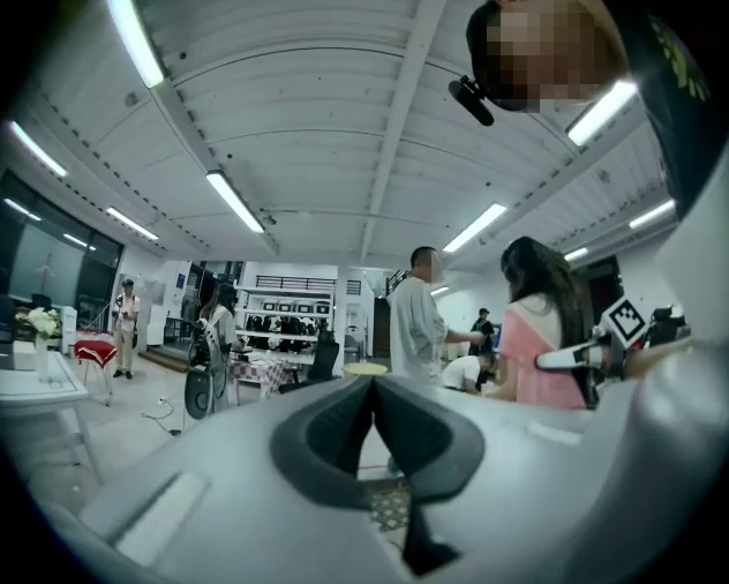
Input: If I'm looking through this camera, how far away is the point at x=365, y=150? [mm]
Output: 1456 millimetres
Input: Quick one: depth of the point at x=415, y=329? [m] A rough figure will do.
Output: 0.99 metres
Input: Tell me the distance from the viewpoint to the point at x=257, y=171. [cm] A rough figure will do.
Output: 160 centimetres
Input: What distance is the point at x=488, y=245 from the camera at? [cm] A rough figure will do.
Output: 304 centimetres
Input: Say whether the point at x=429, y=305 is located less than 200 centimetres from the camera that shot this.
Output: Yes
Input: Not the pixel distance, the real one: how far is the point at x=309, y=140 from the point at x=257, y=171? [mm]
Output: 771 millimetres
